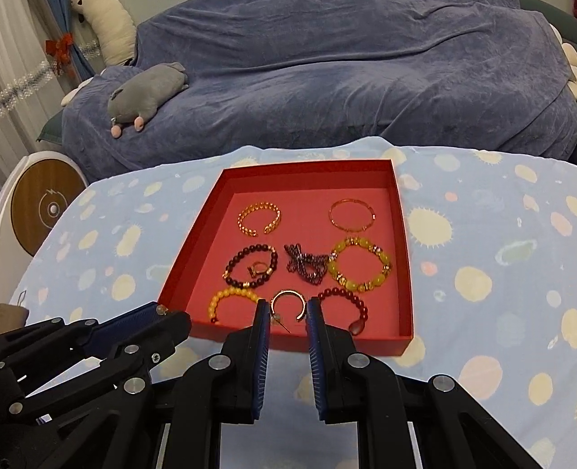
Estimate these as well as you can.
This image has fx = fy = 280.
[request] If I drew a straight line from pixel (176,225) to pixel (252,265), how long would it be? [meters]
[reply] 0.164m.
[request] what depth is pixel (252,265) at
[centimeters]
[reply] 32.7cm.
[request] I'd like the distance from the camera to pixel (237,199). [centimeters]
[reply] 41.9cm.
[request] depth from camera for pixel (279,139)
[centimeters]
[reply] 87.7cm.
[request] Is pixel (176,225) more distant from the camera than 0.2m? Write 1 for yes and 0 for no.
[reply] 1
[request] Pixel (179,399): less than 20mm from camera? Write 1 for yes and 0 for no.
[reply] 0
